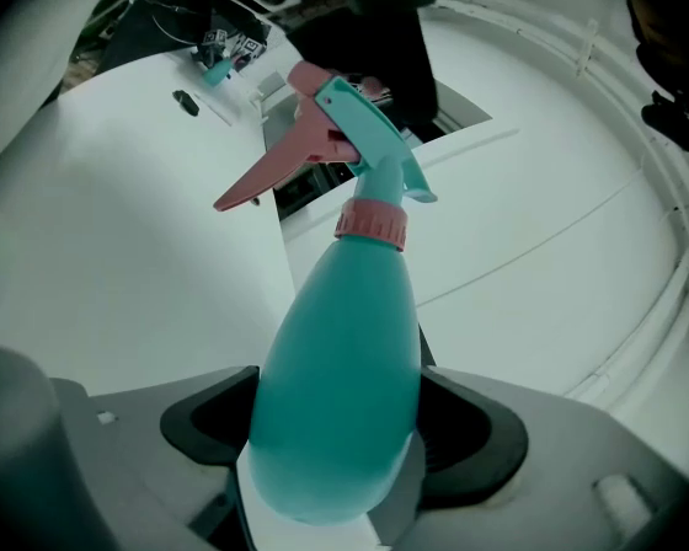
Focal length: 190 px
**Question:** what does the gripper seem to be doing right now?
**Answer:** holding a spray bottle

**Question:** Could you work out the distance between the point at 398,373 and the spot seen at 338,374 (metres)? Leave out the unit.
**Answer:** 0.03

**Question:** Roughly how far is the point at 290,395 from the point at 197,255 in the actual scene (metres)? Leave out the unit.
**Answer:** 0.31

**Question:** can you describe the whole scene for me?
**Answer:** a gripper with dark pads is holding a teal spray bottle with a pink trigger and collar, seen through a wide-angle camera. behind it are big white surfaces, with a small dark item and some clutter, including black-and-white square markers, near the top left. the right side shows a pale, curved-looking background.

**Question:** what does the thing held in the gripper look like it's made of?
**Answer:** it looks like it's made of plastic.

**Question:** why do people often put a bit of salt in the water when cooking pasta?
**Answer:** it seasons the pasta as it cooks so it tastes better.

